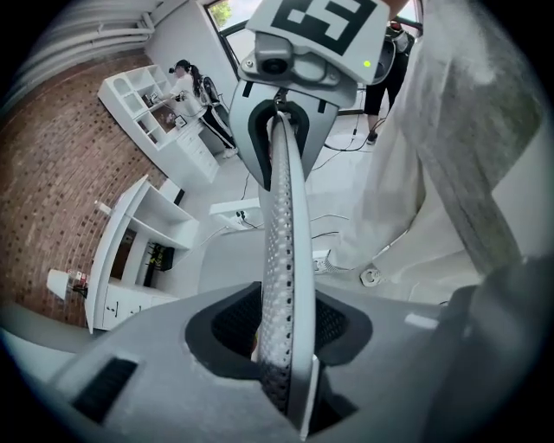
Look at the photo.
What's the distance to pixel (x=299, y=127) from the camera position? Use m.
0.112 m

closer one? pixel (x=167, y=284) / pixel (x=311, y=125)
pixel (x=311, y=125)

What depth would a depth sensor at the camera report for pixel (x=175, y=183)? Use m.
1.662 m

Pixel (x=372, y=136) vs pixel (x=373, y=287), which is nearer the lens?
pixel (x=373, y=287)

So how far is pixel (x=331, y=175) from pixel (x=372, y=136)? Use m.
0.825 m

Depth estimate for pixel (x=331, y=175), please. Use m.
1.172 m

